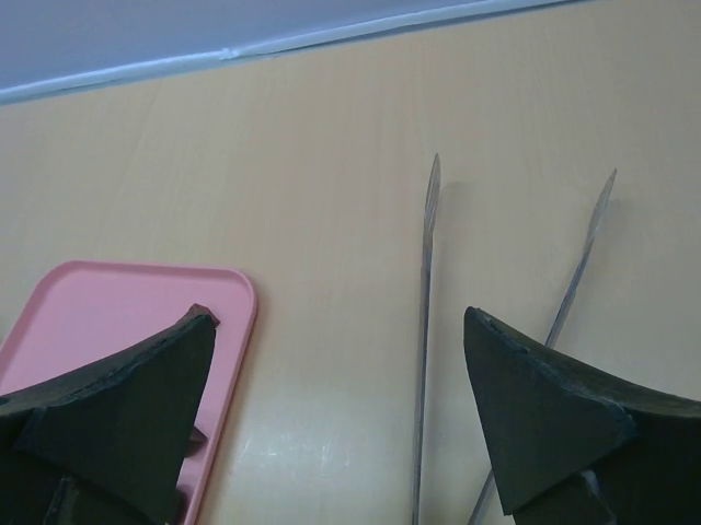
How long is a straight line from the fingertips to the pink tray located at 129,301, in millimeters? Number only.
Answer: 269
